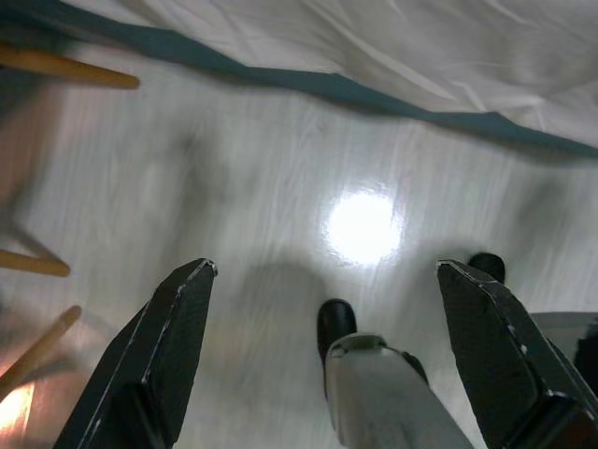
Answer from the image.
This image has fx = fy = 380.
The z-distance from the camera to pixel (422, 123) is 626 mm.
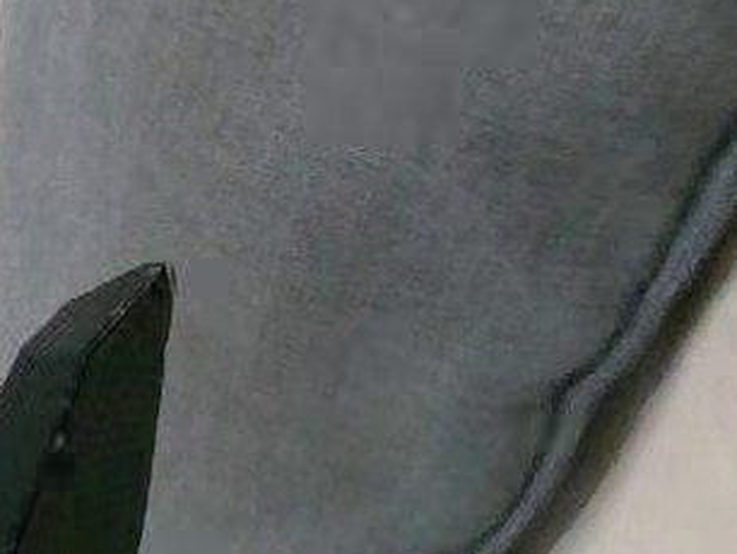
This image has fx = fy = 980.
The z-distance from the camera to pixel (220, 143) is 193 mm.
